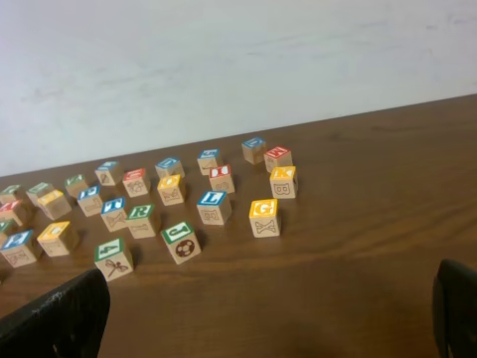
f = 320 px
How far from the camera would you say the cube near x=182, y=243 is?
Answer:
34.3 cm
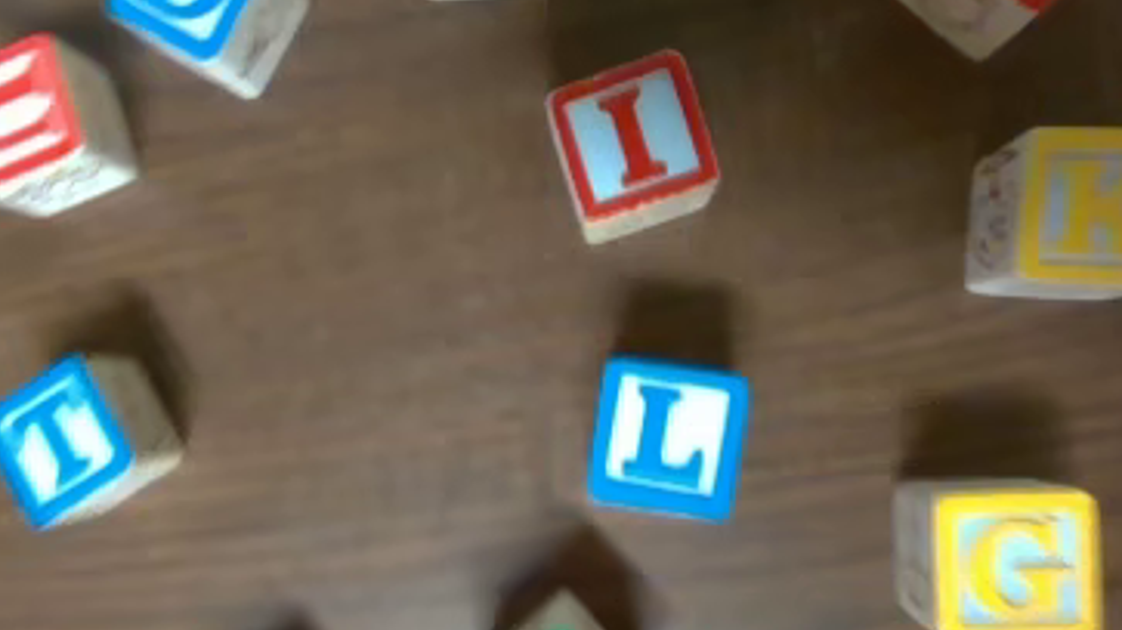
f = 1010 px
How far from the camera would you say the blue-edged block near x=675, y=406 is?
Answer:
21.0 cm
